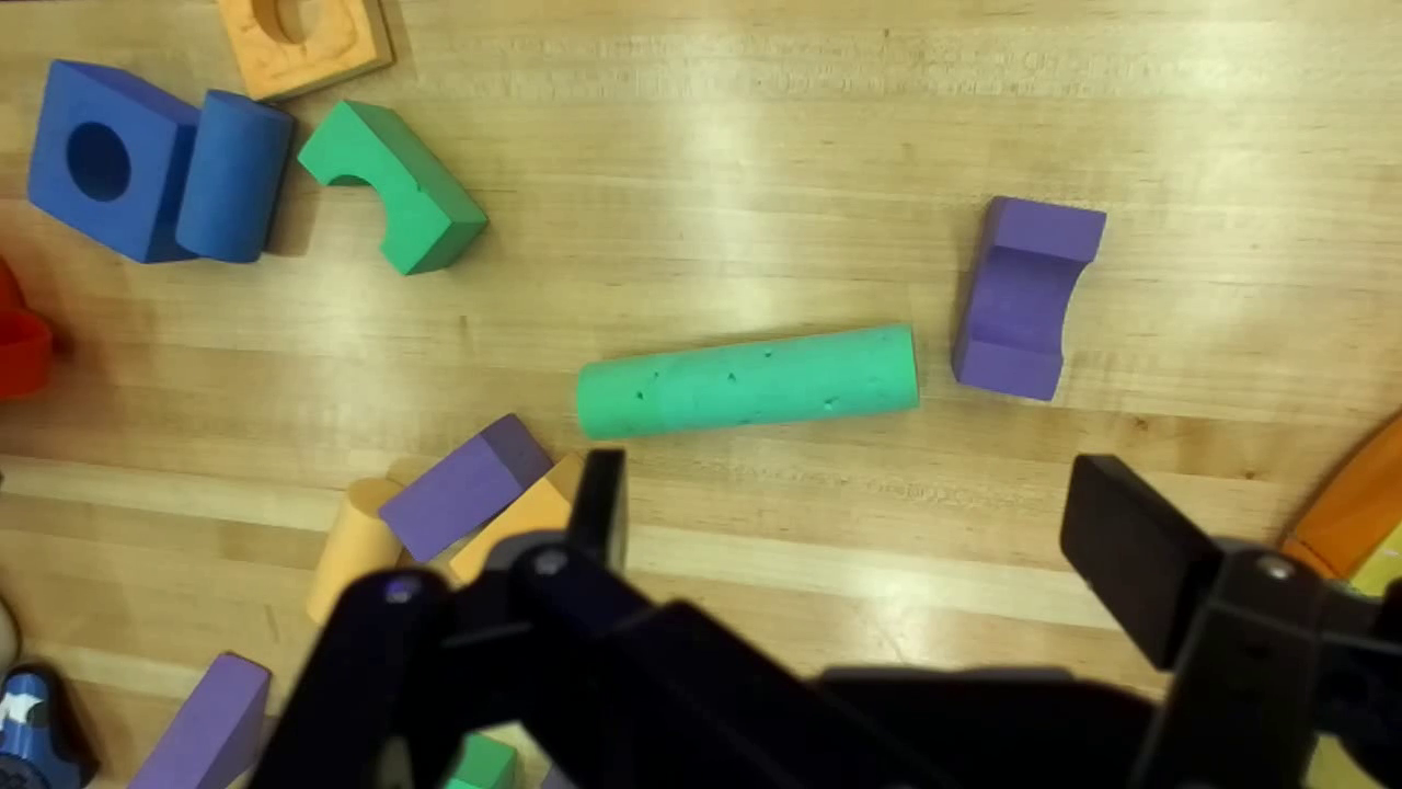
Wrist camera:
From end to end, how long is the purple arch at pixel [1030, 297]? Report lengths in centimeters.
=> 7.5 centimeters
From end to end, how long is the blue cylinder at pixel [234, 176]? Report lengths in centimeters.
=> 8.0 centimeters
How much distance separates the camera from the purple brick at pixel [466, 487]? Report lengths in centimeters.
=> 39.6 centimeters
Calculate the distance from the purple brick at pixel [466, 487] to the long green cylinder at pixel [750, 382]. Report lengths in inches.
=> 6.0 inches
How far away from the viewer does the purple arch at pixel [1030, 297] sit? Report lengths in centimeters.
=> 33.0 centimeters
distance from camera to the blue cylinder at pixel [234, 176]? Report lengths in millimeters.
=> 393 millimeters
